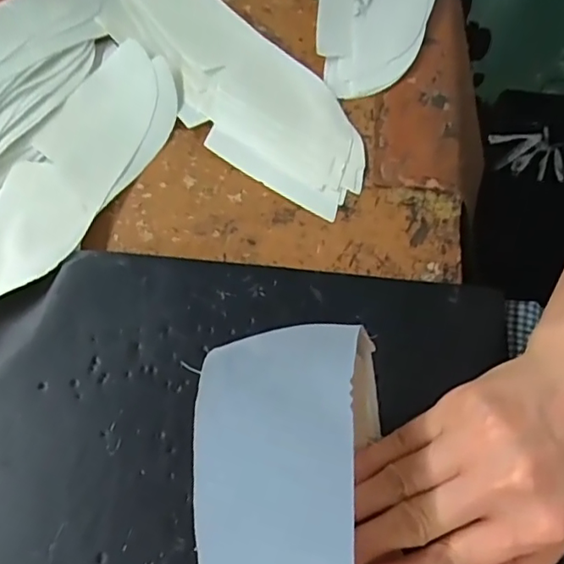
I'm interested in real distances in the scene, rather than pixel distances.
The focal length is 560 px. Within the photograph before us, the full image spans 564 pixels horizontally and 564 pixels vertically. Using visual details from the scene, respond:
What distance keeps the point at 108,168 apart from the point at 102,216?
0.102 ft

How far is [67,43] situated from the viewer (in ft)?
1.27

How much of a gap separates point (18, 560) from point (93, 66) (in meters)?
0.31

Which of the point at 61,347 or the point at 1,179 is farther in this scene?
the point at 1,179

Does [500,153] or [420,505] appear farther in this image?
[500,153]

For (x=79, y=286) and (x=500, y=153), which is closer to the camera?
(x=79, y=286)

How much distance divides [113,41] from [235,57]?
0.276ft

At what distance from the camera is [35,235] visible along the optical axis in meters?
0.33

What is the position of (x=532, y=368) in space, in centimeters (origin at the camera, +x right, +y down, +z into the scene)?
(11.4, 4.1, 26.4)

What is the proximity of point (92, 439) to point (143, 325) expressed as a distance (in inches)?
2.67

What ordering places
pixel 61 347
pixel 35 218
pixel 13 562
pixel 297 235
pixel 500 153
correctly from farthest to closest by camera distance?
pixel 500 153 > pixel 297 235 > pixel 35 218 > pixel 61 347 > pixel 13 562

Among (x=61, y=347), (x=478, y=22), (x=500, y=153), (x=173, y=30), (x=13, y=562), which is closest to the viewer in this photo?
(x=13, y=562)

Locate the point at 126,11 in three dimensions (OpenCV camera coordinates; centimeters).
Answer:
(-11.2, -19.0, 41.9)

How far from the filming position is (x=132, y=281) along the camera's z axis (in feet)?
1.04

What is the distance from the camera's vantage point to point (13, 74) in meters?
0.36

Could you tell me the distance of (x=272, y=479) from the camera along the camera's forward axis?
200mm

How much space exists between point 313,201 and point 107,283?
145 mm

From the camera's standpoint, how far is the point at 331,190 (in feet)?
1.25

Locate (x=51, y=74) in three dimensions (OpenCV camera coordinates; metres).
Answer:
(-0.148, -0.131, 0.367)

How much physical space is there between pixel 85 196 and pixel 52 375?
118 mm

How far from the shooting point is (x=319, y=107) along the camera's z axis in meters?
0.41

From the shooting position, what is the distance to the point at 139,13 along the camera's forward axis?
1.372 ft

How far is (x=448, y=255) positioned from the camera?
36.9cm
